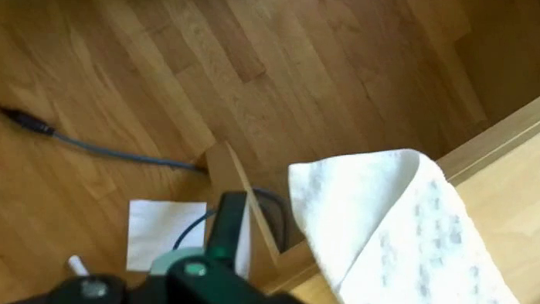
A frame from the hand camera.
Operator: I'd like the distance from the camera to the spot at (106, 19). I need it in cm.
Robot: 109.1 cm.
Operator: Estimate depth: the spot at (109, 138). I need it in cm.
Robot: 115.8 cm.
Operator: What's the camera's distance to the spot at (238, 141)? I need it in cm.
Robot: 120.2 cm.
Operator: Compute the depth of the spot at (11, 226) in camera coordinates. I need it in cm.
Robot: 118.0 cm.
